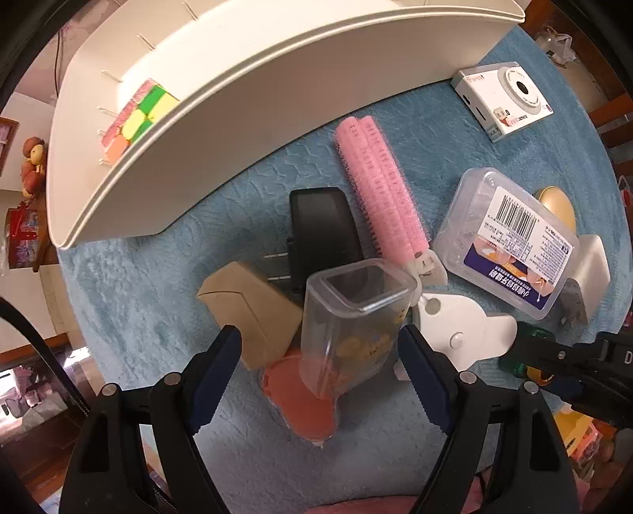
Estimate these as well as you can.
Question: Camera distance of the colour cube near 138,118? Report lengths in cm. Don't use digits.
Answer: Nine centimetres

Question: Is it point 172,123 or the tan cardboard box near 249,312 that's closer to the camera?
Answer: Point 172,123

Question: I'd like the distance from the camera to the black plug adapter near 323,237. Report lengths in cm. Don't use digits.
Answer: Twelve centimetres

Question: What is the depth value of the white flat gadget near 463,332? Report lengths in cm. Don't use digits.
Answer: Twelve centimetres

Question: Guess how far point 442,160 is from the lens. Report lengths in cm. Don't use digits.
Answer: Thirteen centimetres

